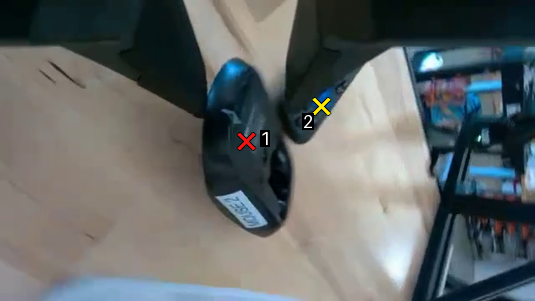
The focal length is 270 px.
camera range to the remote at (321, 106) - 21 centimeters
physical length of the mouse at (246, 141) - 9 centimeters
